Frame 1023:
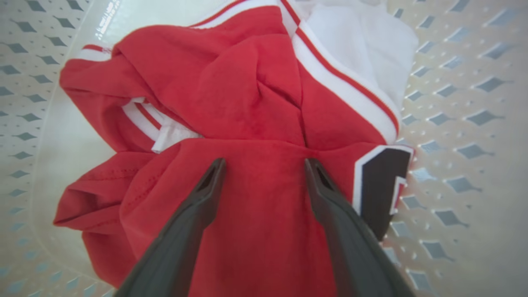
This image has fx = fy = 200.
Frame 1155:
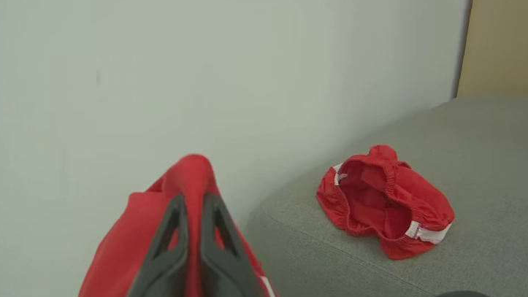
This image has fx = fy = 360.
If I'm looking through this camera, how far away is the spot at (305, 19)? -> approximately 88.2 cm
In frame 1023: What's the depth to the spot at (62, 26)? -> approximately 10.8 cm
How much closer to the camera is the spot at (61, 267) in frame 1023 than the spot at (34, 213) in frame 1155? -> 36.1 cm
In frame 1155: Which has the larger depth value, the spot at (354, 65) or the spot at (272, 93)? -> the spot at (354, 65)
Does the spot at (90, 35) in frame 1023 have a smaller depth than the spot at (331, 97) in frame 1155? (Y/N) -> Y
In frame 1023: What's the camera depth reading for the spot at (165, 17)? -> approximately 14.3 cm
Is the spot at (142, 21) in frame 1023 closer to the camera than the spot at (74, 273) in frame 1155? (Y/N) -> Y
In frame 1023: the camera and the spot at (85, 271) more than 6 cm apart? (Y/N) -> Y
